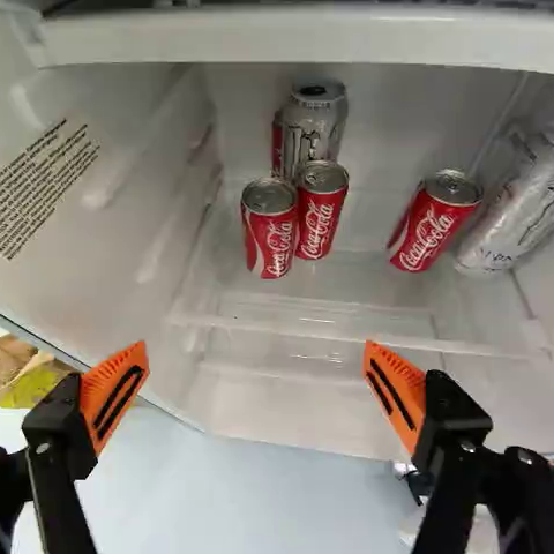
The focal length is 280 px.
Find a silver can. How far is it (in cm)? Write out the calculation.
Location: (314, 114)
Endpoints: (313, 80), (313, 159)
Size in pixels = 159 - 80 = 79 px
Real size ~ 7.9 cm
Distance = focal length * real size / size in pixels = 280 * 7.9 / 79 = 28.0 cm
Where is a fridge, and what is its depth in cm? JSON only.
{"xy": [70, 207], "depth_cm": 15.6}
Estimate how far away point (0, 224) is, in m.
0.119
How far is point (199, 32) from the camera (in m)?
0.104
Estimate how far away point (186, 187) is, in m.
0.315
